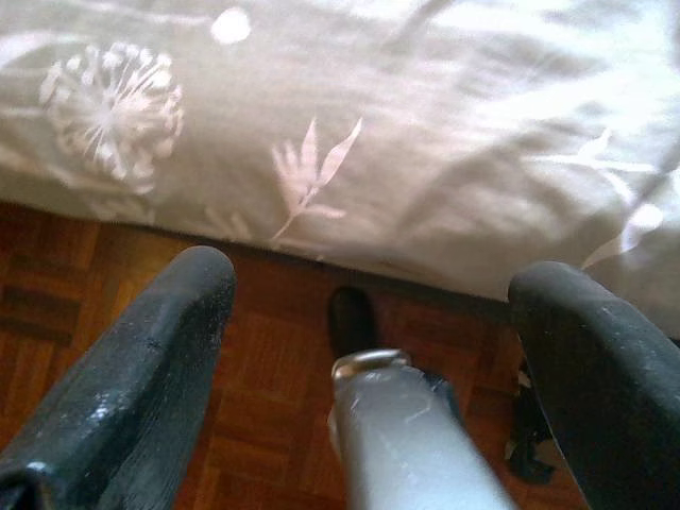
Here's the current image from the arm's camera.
Query: Give the 3D distance separating the spot at (95, 100) and the spot at (584, 128). Report lengths in cm.
Result: 27.8 cm
Query: How far does the camera sit from the spot at (634, 240) (cm)?
Result: 23.3 cm
Query: Camera distance of the spot at (425, 248) (cm)?
Result: 25.5 cm
Query: In the actual world, the spot at (595, 109) is how far from the spot at (425, 248) (cm)?
Result: 11.9 cm
Query: What's the depth to the spot at (582, 482) (cm)?
Result: 7.5 cm
Query: The spot at (95, 100) — depth (cm)?
Result: 24.7 cm
Query: What depth does the camera see the spot at (541, 193) at (cm)?
Result: 23.3 cm
Query: Could you check if the spot at (584, 128) is closer to the camera than 12 cm?
Result: Nope
